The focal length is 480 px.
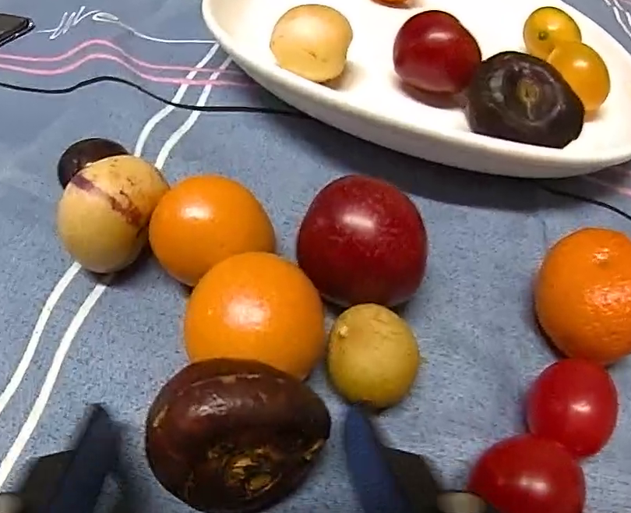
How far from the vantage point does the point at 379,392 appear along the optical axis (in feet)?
0.391

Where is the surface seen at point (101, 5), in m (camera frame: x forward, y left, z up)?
(0.319, 0.161, 0.207)

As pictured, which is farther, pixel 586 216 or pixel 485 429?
pixel 586 216

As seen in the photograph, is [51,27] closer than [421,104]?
No

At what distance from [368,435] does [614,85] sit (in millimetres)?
253

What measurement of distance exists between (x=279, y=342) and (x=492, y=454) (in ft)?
0.194

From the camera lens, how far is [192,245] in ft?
0.436

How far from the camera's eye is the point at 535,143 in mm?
163

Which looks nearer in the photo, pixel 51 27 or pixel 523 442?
pixel 523 442

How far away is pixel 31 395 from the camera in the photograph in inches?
4.86

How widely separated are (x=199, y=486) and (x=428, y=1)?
0.328 meters

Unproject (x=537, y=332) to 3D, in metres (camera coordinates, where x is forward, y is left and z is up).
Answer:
(0.148, -0.076, -0.024)

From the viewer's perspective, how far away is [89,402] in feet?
0.406

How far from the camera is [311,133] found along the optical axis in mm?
204

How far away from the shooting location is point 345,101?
160mm

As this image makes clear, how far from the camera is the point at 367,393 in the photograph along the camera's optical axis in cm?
11.9

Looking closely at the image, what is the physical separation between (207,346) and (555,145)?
144 mm

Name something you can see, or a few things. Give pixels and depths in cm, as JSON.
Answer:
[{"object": "red fruit", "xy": [361, 242], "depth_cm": 12.8}, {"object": "dark brown wrinkled fruit", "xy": [238, 437], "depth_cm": 9.1}, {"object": "white oval plate", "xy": [628, 133], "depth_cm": 19.3}]
